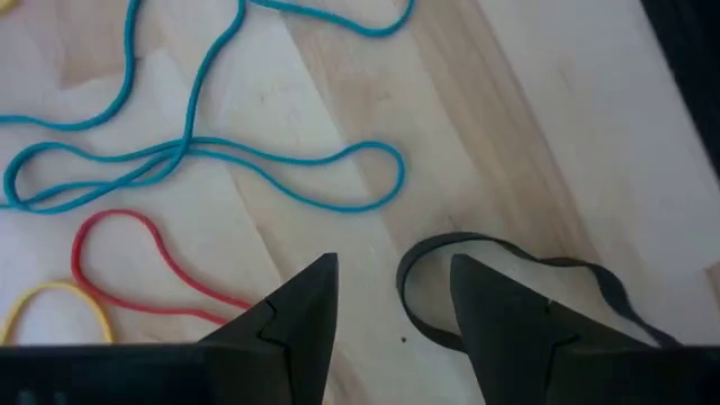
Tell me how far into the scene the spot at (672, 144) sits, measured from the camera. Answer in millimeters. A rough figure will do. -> 158
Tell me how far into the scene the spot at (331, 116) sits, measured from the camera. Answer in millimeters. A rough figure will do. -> 147
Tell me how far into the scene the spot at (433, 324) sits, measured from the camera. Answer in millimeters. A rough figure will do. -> 152
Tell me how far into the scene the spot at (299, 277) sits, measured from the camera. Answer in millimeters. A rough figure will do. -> 87
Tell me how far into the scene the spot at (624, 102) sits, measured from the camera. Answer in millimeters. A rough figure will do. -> 156
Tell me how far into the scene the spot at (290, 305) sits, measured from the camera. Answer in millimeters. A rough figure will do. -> 72
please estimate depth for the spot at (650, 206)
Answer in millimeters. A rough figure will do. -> 158
